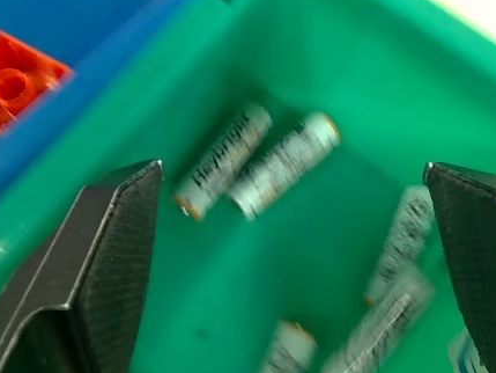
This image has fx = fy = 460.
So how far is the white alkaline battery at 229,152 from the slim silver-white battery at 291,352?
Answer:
3.0 inches.
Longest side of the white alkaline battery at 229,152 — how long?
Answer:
2.0 inches.
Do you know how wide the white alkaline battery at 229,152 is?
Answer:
0.5 inches.
